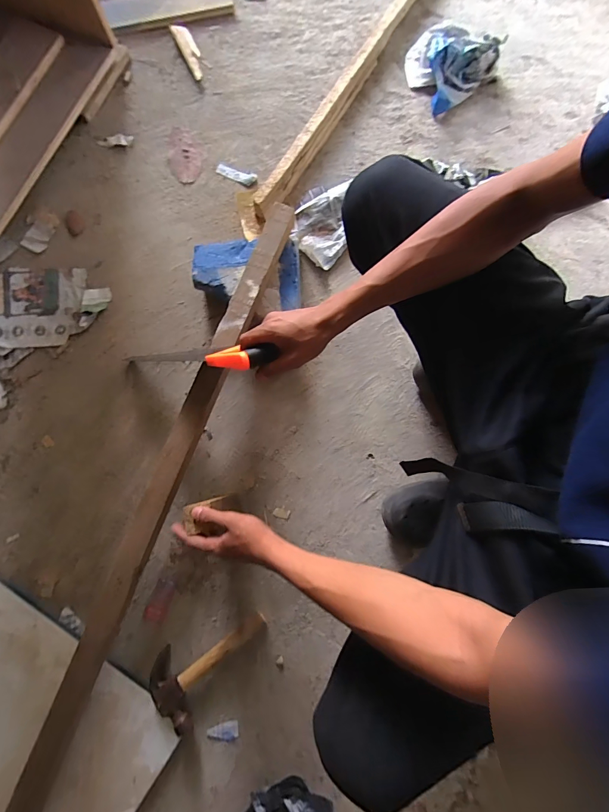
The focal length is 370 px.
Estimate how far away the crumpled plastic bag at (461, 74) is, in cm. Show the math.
Edges: (412, 90), (487, 34)
Real size ≈ 21.8 cm
Size in pixels = √((487 - 412)² + (90 - 34)²) = 94 px
Distance = focal length × real size / size in pixels = 370 × 21.8 / 94 = 85.8 cm
